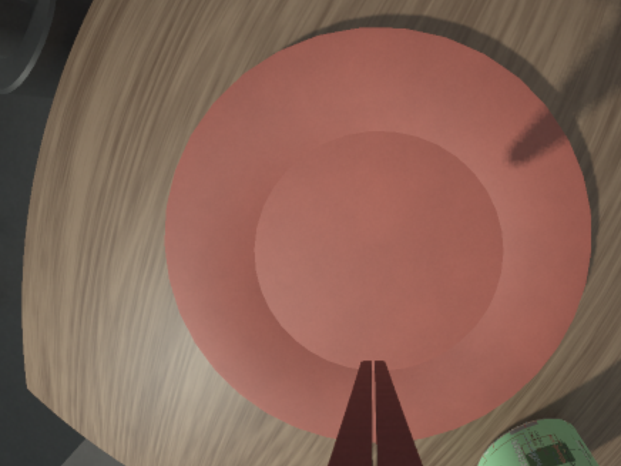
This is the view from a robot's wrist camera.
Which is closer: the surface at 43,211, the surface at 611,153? The surface at 611,153.
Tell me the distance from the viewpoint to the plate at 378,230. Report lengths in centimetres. 16.2 cm.
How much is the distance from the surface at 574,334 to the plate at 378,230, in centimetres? 13.1 cm.
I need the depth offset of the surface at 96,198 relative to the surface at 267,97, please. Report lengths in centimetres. 4.1 cm.
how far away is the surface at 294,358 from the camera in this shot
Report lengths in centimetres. 18.1 cm.
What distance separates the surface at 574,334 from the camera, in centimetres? 15.9 cm.
